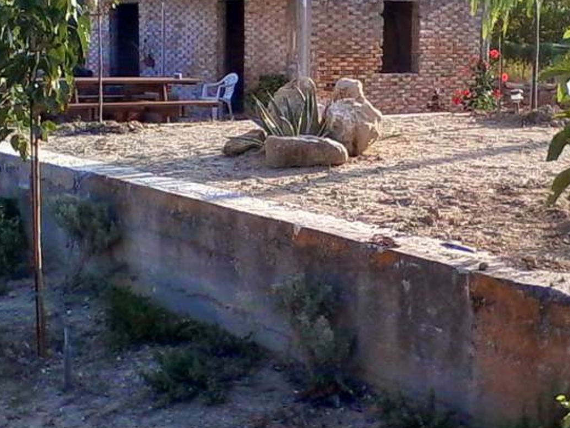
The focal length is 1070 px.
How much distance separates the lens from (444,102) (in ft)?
58.3

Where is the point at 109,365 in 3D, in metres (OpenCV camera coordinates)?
(-0.94, 0.80, 5.79)

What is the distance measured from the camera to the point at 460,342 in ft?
14.2

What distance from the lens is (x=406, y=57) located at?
18544mm

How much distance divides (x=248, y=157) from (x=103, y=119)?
5851mm

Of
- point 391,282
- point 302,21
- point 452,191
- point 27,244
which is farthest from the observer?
point 302,21

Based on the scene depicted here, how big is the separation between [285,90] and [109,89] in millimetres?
7896

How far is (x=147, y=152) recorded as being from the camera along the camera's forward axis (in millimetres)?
8835

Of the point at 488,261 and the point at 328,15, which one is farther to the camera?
the point at 328,15

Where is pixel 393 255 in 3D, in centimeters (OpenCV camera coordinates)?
(47, 18, 467)

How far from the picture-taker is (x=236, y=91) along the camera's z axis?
18157mm

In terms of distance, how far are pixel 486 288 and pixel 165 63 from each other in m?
15.4

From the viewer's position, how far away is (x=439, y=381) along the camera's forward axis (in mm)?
4461

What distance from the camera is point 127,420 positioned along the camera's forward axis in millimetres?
5101

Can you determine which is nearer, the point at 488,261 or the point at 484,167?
the point at 488,261

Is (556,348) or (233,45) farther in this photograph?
(233,45)

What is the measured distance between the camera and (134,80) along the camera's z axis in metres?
14.7

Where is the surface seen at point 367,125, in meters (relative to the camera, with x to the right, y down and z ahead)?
(0.62, -0.66, 8.01)

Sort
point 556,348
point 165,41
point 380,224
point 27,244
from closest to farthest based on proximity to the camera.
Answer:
1. point 556,348
2. point 380,224
3. point 27,244
4. point 165,41

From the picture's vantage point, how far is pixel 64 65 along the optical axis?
5799mm

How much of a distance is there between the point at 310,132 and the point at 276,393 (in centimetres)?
328

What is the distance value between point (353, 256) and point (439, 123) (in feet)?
19.8

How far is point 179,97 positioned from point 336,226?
1256 centimetres
